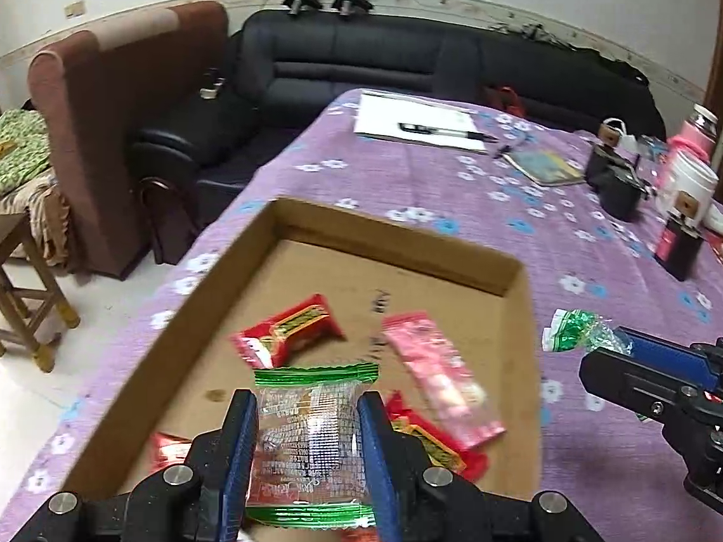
Query: If the pink packet seen at (441, 379) were picked up and set down at the green candy wrapper seen at (573, 331), which way would it have moved across the image: left or right?
Result: right
Query: Considering the location of the pink packet seen at (441, 379), what displacement along the camera's left/right, up/down and forward/back would the cardboard tray seen at (392, 236) need to reach it?
Result: 1.0 centimetres to the right, 9.1 centimetres down, 7.8 centimetres back
Query: In the photo, does the red wrapper seen at (288, 331) lie right or left of the green candy wrapper seen at (573, 331)?
Result: left
